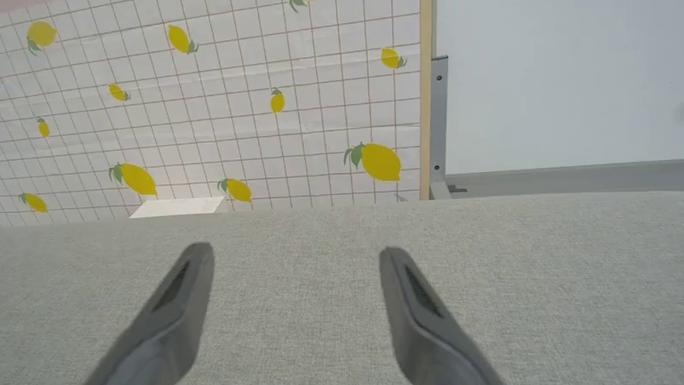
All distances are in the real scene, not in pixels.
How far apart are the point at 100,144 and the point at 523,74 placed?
3.190 feet

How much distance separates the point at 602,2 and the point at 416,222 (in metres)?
0.801

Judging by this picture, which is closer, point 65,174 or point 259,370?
point 259,370

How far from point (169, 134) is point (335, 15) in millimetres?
439

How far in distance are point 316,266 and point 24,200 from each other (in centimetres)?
109.5

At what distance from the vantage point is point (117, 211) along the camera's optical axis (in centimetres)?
102.9

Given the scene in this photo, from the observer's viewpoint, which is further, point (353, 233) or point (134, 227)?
point (134, 227)

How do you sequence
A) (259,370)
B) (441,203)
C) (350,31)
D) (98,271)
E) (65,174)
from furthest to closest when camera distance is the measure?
(65,174), (350,31), (441,203), (98,271), (259,370)

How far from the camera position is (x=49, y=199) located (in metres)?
1.028

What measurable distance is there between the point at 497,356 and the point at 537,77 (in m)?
0.888

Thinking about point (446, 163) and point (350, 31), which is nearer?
point (350, 31)

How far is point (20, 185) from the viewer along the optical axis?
1013 mm

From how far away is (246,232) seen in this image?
1.314 feet

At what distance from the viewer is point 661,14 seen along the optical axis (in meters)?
0.924

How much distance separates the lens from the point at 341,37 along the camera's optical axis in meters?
0.810

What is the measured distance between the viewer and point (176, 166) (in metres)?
0.956

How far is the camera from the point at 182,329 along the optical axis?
80mm

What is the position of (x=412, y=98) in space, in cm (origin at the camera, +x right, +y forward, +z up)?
(13.4, 85.1, 18.0)

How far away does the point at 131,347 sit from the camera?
0.071m

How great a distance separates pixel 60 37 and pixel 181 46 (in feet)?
0.895

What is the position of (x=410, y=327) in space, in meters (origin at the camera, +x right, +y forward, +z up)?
(0.014, 0.087, -0.028)

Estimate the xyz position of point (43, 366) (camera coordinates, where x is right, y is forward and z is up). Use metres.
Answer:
(-0.200, 0.251, -0.118)

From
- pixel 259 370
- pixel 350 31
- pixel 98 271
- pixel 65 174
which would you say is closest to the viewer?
pixel 259 370
